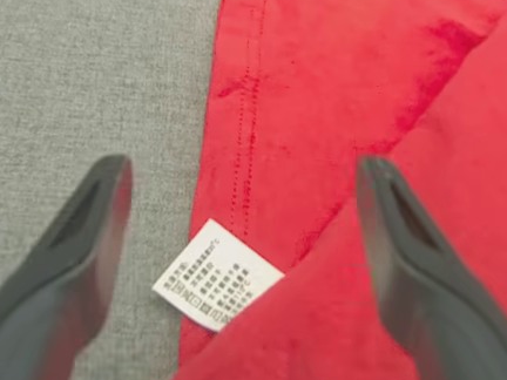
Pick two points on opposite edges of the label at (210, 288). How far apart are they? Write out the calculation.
True span: about 2.6 cm
Edges: (187, 316), (247, 245)
Span in the image = sqrt((247 - 187)^2 + (316 - 245)^2) = 93 px
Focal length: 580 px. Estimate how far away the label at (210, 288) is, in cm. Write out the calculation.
Depth = focal length * true span / span in the image = 580 * 2.6 / 93 = 16.2 cm
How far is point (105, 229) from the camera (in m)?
0.088
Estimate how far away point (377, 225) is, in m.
0.092
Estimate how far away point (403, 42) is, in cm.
23.0
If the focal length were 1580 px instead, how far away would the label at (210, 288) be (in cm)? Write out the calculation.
Depth = focal length * true span / span in the image = 1580 * 2.6 / 93 = 44.2 cm
